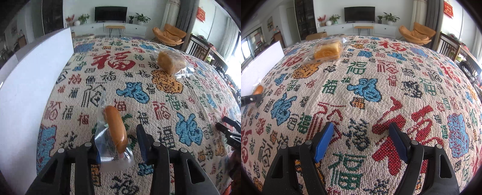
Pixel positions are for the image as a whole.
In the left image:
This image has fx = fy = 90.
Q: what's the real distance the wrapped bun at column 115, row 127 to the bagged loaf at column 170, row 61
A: about 21.1 cm
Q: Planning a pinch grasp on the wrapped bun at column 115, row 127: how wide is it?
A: about 1.8 cm
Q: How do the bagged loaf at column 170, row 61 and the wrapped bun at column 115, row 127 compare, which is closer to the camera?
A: the wrapped bun
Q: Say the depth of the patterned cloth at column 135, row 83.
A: about 19.3 cm
